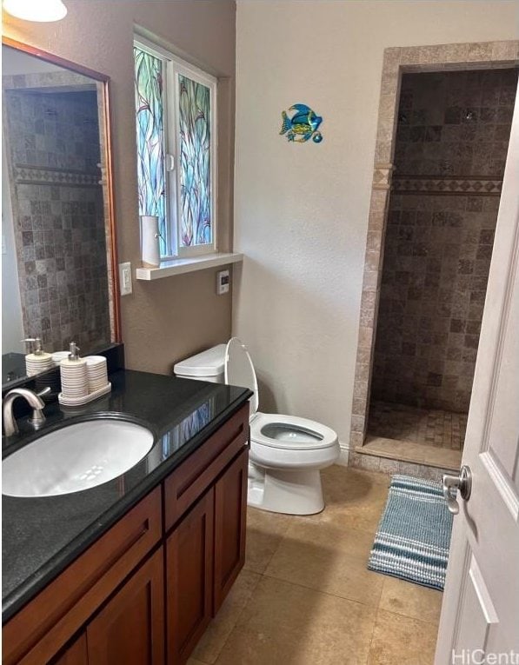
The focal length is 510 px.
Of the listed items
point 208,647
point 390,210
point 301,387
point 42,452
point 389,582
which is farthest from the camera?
point 390,210

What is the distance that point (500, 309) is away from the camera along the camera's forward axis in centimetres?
103

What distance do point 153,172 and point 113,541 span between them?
1.72 m

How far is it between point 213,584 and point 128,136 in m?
1.70

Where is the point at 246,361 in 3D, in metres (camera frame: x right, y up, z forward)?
(-0.07, -0.16, 2.82)

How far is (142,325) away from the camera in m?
2.25

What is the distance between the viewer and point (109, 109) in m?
1.86

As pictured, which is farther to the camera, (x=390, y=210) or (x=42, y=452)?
(x=390, y=210)

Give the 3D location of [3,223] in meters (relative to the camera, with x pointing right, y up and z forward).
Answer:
(-0.74, 0.31, 1.46)

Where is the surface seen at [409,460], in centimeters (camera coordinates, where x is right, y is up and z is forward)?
(88, -75, 298)

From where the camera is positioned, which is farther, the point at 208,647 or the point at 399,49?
the point at 399,49

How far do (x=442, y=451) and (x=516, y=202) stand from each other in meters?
2.38

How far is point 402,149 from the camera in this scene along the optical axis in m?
3.62

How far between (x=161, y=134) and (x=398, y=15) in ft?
4.32

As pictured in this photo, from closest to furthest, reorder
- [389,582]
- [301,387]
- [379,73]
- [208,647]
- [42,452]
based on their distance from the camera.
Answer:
[42,452]
[208,647]
[389,582]
[379,73]
[301,387]

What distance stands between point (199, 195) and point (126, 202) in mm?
817

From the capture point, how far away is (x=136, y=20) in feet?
6.47

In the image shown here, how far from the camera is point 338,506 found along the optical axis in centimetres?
269

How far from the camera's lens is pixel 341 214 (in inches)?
111

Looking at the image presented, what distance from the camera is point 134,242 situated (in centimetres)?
212

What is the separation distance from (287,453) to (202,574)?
2.84 ft

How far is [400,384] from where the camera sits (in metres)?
3.97

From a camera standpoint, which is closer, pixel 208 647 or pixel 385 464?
pixel 208 647
